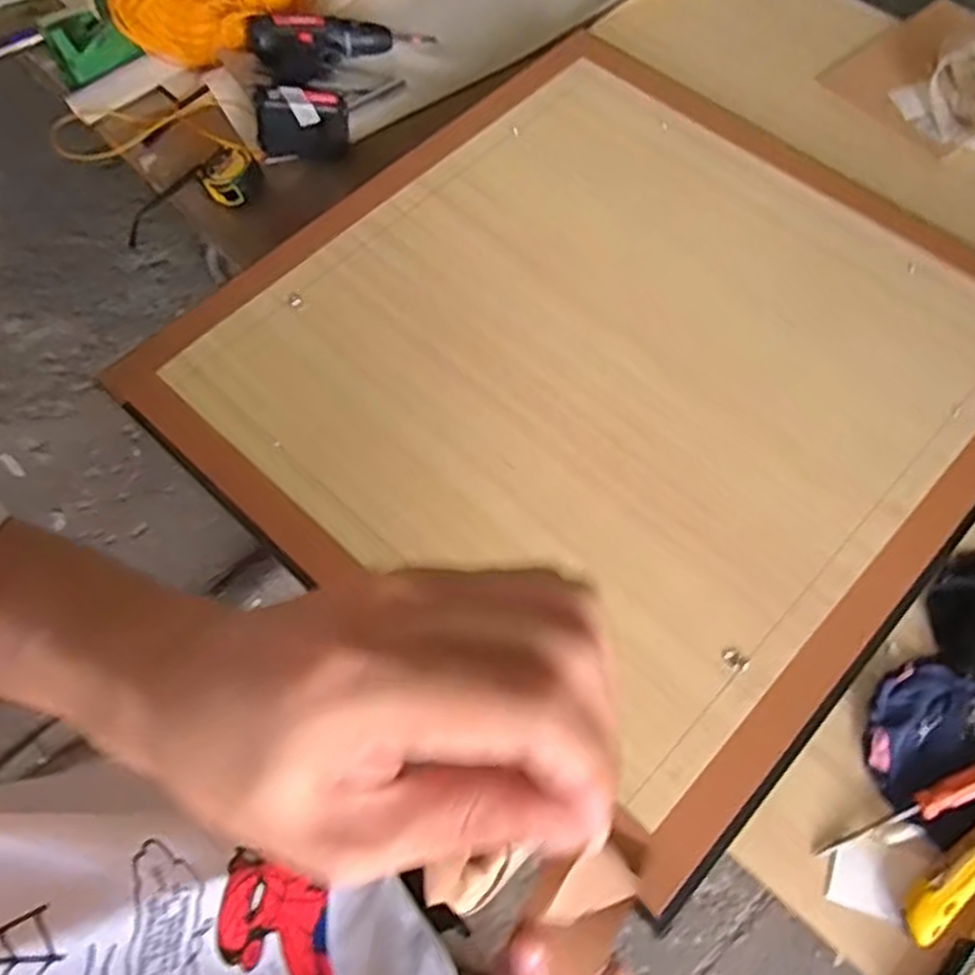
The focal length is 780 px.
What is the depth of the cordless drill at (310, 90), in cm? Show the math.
Endpoints: (246, 42), (435, 42)
Real span ~ 24.0 cm
Span in the image = 435 - 246 = 189 px
Depth = focal length * real span / span in the image = 780 * 24.0 / 189 = 99.0 cm
